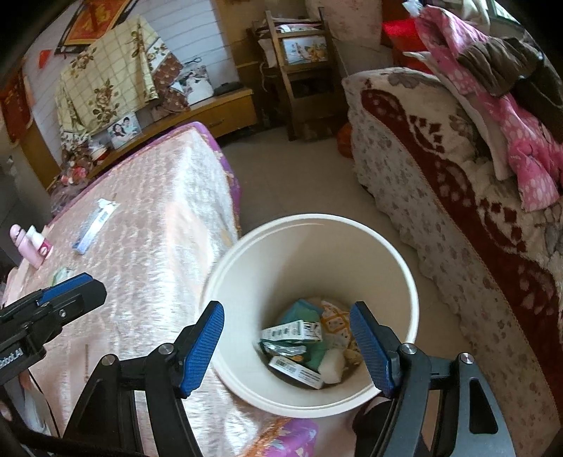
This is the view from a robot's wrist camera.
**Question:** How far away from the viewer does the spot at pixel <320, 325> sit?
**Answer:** 36.9 centimetres

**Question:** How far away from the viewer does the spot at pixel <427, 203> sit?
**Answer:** 42.1 centimetres

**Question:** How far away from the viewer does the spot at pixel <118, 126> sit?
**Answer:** 103.9 centimetres

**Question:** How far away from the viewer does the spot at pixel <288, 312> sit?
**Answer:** 45.5 centimetres

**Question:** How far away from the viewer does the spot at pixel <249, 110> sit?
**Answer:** 118.3 centimetres

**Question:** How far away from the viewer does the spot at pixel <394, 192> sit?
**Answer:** 58.5 centimetres

